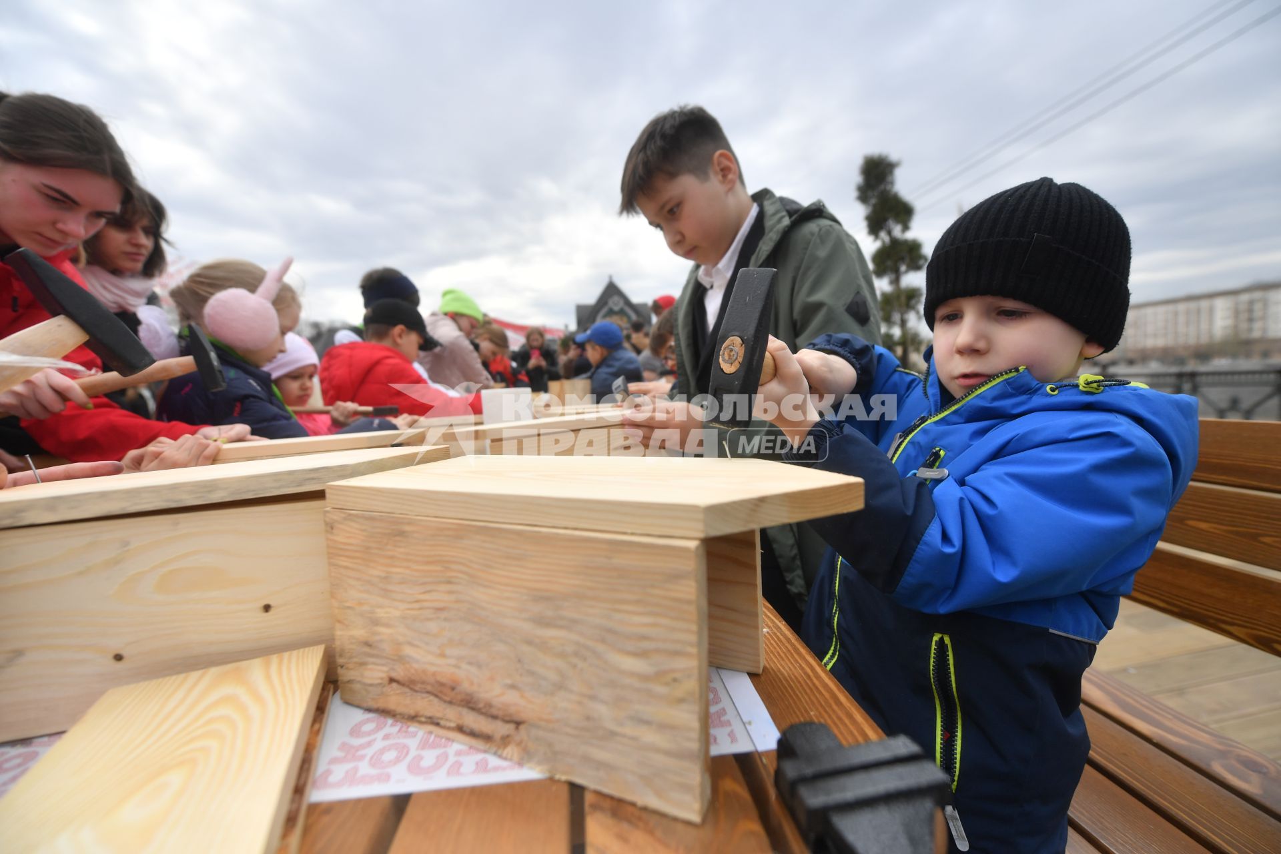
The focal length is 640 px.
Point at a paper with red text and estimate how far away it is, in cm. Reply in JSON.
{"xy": [454, 767], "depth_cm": 35.7}
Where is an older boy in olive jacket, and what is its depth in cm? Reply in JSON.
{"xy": [720, 249], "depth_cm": 108.5}
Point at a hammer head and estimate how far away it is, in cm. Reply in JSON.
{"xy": [742, 347], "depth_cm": 45.2}
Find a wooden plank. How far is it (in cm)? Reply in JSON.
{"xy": [611, 494], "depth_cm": 33.7}
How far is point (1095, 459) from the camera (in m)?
0.434
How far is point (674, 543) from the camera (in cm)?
31.0
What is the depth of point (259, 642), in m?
0.434
